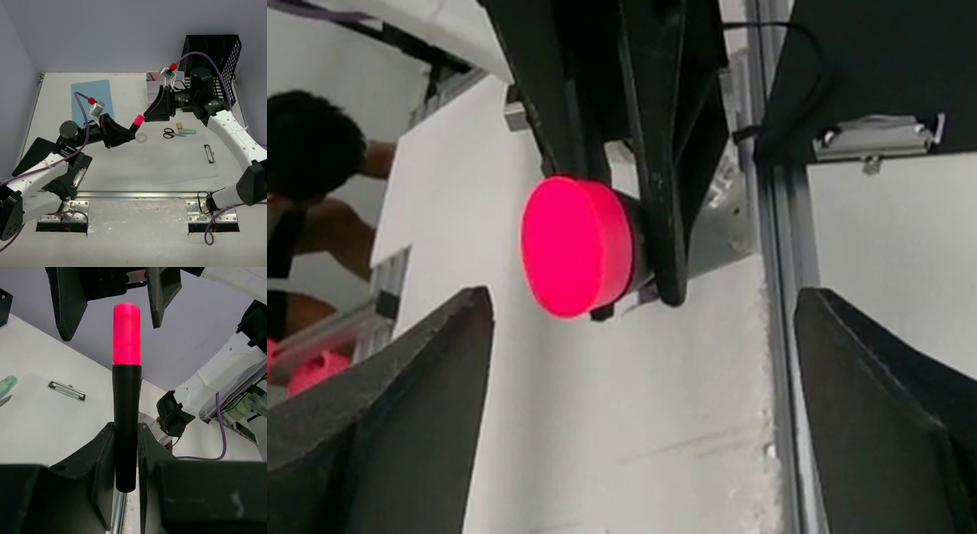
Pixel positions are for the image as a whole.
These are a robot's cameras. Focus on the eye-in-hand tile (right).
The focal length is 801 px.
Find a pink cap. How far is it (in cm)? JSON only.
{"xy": [578, 249], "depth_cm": 14.5}
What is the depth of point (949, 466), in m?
0.069
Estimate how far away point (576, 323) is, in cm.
69.6
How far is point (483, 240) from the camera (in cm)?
86.6
